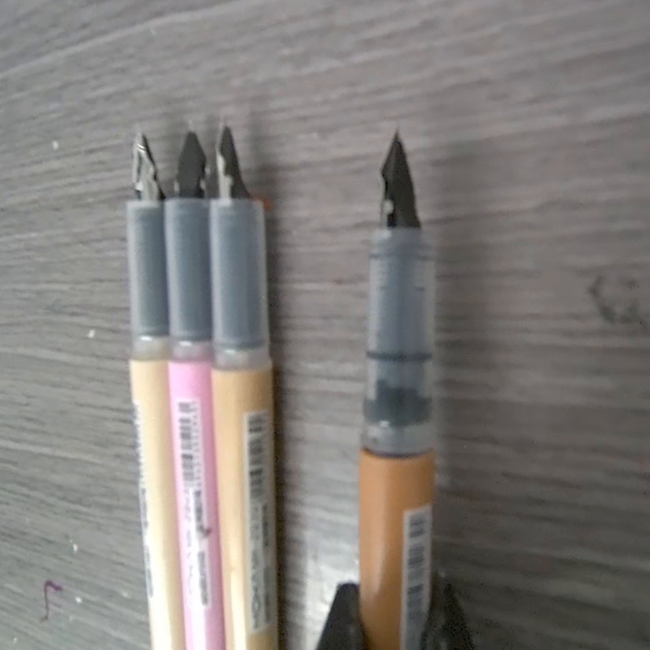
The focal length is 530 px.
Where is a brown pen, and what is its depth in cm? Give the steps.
Position in the image: (397, 474)
Opposite edges: (362, 453), (434, 454)
Apparent size = sqrt((434 - 362)^2 + (454 - 453)^2) = 72 px
True size ≈ 1.1 cm
Depth = focal length * true size / apparent size = 530 * 1.1 / 72 = 8.1 cm
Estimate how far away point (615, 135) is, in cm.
7.9
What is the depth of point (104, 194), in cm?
13.0
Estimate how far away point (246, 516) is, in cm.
10.4
